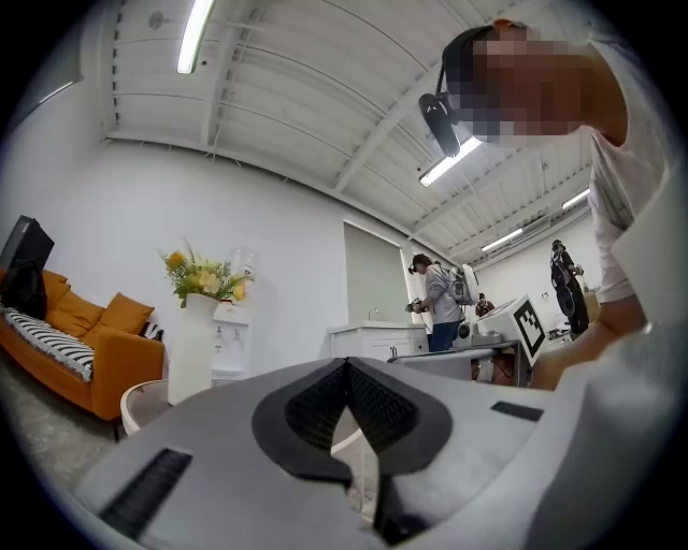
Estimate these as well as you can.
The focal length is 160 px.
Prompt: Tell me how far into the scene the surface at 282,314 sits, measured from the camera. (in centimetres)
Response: About 141.0 cm

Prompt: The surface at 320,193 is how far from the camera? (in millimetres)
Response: About 2436 mm

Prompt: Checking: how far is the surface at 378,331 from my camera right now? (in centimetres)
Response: About 131.0 cm

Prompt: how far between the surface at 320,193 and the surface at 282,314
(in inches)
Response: About 77.2 in

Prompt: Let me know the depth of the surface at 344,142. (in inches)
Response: About 70.2 in

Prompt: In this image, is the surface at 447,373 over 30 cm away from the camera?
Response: No

